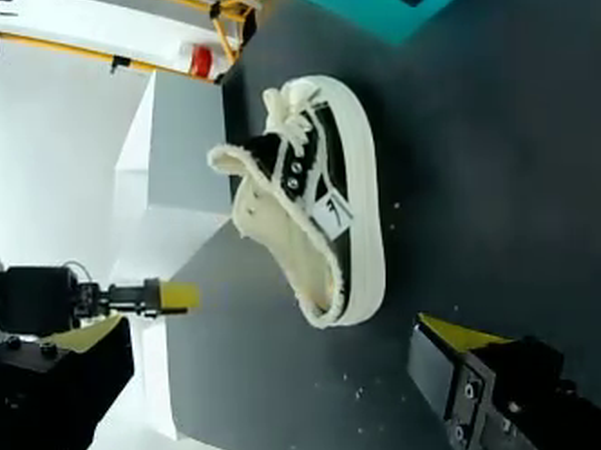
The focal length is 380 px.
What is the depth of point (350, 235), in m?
0.319
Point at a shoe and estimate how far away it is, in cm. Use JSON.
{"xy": [305, 199], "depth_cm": 32.2}
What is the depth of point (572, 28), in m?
0.188
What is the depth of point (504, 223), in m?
0.232
